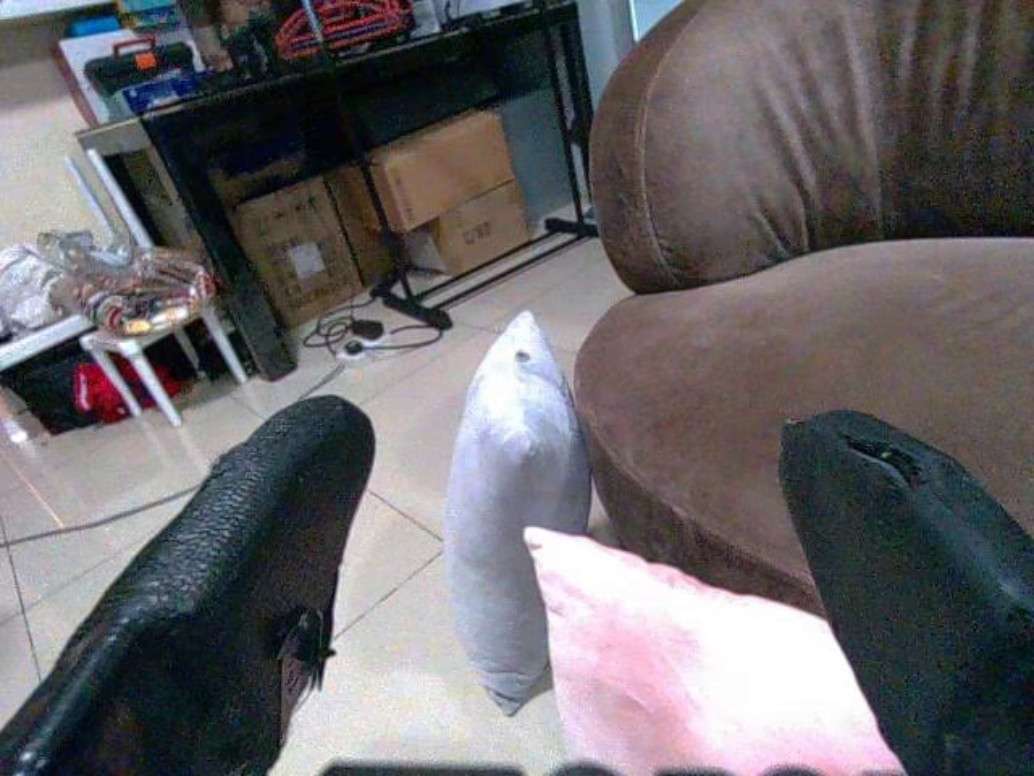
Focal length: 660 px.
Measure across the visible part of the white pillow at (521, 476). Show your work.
Real size ≈ 44.6 cm
Opposite edges: (490, 696), (542, 333)
Size in the image = √((542 − 490)² + (696 − 333)²) = 367 px
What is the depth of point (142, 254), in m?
1.542
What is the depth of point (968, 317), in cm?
52.0
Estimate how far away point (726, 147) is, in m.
0.711
